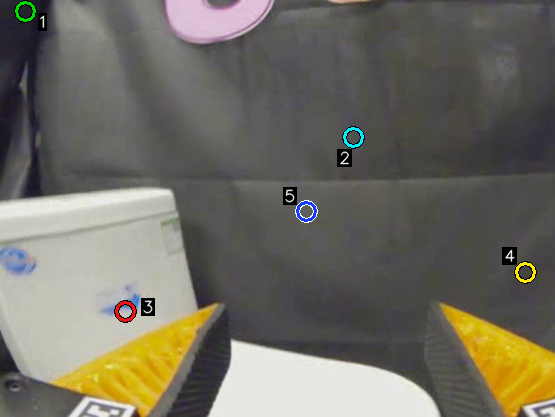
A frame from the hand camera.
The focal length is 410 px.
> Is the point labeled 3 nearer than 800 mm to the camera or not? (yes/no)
Yes.
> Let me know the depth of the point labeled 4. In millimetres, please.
About 737 mm.
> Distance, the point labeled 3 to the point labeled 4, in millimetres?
About 764 mm.
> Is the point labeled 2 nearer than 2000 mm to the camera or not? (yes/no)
Yes.
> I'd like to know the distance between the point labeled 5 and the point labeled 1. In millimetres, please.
About 859 mm.
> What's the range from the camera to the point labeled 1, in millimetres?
About 727 mm.
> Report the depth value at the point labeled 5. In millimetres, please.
About 849 mm.
